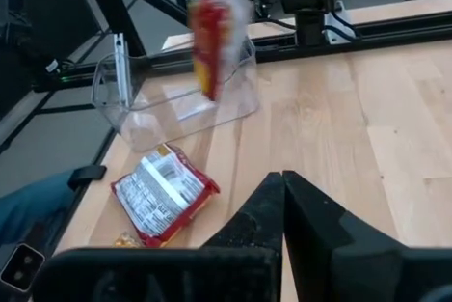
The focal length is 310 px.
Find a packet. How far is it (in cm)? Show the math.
Position in the image: (163, 192)
Edge pixels: (131, 221), (191, 165)
Span in pixels = √((191 − 131)² + (221 − 165)²) = 82 px
Actual span ≈ 9.7 cm
Depth = focal length × actual span ÷ span in pixels = 310 × 9.7 ÷ 82 = 36.7 cm
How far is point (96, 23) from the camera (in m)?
3.302
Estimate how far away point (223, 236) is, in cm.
6.2
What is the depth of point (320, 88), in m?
0.530
